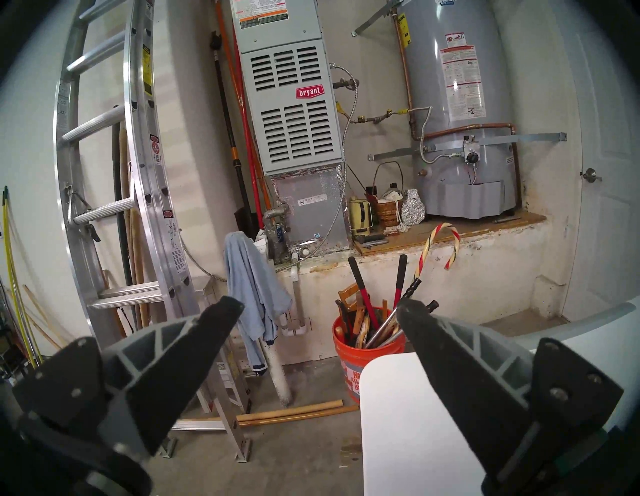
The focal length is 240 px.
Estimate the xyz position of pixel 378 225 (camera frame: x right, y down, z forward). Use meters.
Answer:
(0.375, -0.133, 1.502)

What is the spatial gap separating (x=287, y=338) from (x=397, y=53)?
1.994m

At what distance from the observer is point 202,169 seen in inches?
41.34

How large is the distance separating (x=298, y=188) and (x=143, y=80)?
2.547 feet

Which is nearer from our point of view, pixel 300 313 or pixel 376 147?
pixel 300 313

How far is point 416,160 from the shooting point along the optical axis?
144.6cm

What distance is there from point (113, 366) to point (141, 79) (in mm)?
981

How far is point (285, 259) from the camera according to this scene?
1.307 m

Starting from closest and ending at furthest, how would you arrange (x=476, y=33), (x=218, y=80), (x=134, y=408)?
(x=134, y=408), (x=476, y=33), (x=218, y=80)

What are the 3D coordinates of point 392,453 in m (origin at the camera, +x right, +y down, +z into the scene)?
(0.076, 0.213, 0.218)

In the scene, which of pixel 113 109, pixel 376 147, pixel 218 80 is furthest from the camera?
pixel 376 147

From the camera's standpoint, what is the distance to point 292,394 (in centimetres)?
115.9

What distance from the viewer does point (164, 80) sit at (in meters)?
0.862

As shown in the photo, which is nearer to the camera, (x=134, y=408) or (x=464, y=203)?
(x=134, y=408)

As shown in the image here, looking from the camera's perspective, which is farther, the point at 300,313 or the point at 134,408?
the point at 300,313

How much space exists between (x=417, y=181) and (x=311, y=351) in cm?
119.6

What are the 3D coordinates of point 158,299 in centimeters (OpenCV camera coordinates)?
(-51.6, 17.1, 73.3)

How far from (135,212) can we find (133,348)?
112.4cm

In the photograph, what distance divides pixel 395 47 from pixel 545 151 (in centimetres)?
119.9

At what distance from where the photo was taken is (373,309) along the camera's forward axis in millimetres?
1074

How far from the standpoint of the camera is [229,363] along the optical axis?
1.070 meters

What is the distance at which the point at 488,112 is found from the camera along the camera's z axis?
3.630ft

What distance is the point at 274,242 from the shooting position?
1255 mm
